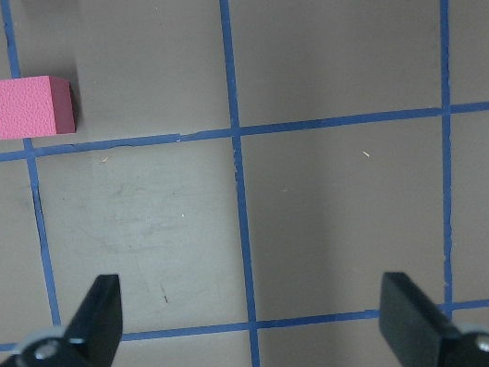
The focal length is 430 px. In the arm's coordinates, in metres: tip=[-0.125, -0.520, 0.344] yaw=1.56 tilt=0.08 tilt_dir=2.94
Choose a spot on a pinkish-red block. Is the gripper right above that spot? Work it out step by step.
Pinkish-red block: at (31, 105)
Where the gripper would land: (231, 169)
Offset right in the picture ≈ -0.201 m
Offset up in the picture ≈ 0.075 m
Picture right, in the arm's axes = (cos(yaw), sin(yaw)) = (cos(1.56), sin(1.56)) = (0.011, 1.000)
Picture up, in the arm's axes = (-sin(yaw), cos(yaw)) = (-1.000, 0.011)
Move = offset right · picture right + offset up · picture up = -0.201 · (0.011, 1.000) + 0.075 · (-1.000, 0.011) = (-0.077, -0.200) m
New position = tip + move = (-0.125, -0.520) + (-0.077, -0.200) = (-0.202, -0.720) m
Distance to move = √((-0.077)² + (-0.200)²) = 0.214 m
Lined up (within 0.02 m)? 0.214 ≥ 0.02, so no
